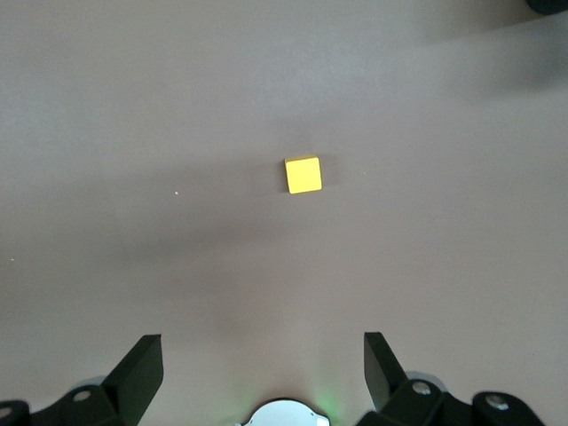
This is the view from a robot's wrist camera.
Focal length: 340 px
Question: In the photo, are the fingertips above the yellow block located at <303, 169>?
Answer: Nope.

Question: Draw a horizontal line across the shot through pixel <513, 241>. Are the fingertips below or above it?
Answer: The fingertips appear below pixel <513, 241> in the shot.

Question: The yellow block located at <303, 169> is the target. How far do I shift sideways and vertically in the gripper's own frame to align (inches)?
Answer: You'd move 1.5in right and 3.4in up.

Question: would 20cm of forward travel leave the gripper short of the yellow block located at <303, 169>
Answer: Yep.

